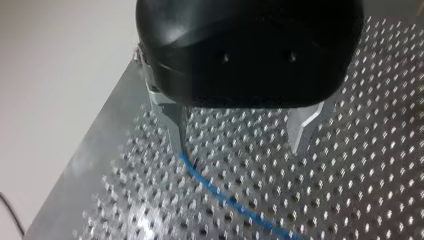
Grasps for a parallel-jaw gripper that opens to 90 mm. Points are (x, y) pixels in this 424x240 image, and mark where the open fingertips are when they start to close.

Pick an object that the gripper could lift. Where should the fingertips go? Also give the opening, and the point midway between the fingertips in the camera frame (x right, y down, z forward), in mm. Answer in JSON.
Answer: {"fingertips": [[181, 181], [204, 161]], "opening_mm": 33, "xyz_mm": [-23, 49, 330]}

